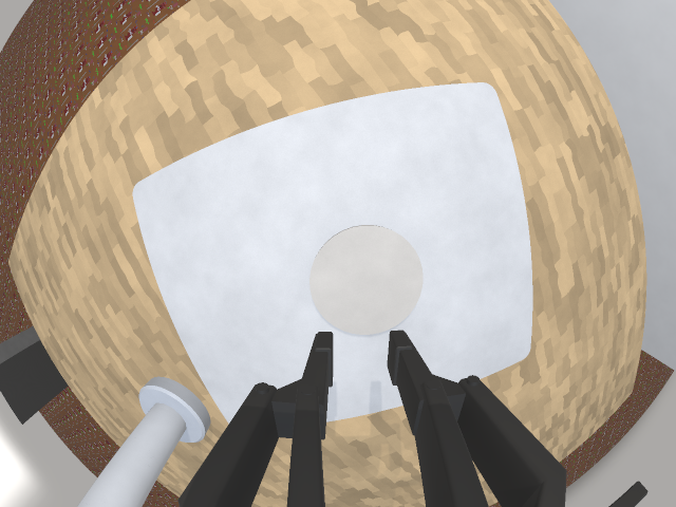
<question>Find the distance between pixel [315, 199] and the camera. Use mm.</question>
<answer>190 mm</answer>
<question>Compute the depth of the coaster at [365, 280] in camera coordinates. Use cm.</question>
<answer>19.8 cm</answer>
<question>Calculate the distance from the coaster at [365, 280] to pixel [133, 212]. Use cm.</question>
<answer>21.8 cm</answer>
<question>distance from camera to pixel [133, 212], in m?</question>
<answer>0.191 m</answer>
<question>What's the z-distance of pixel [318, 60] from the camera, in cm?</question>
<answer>17.0 cm</answer>
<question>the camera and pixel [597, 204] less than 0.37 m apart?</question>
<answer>Yes</answer>
